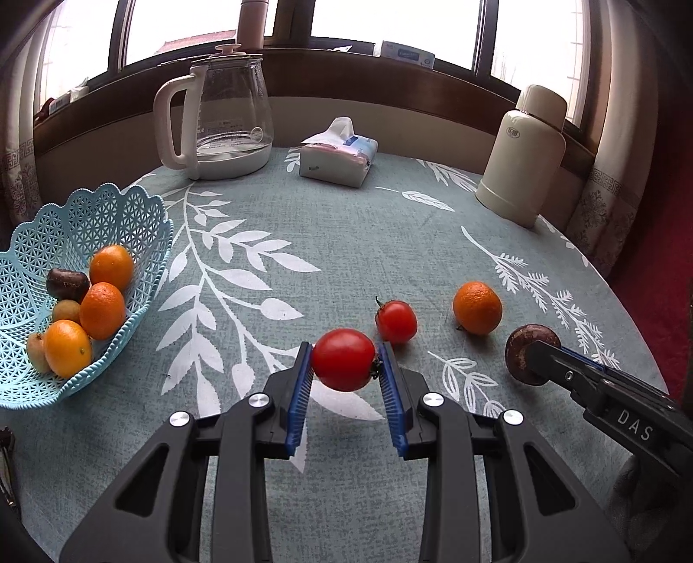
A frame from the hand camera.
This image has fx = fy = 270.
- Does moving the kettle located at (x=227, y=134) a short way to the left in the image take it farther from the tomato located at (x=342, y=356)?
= yes
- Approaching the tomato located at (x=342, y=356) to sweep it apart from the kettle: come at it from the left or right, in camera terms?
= left
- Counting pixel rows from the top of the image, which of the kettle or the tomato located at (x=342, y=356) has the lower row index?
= the kettle
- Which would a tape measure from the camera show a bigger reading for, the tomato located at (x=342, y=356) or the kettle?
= the kettle
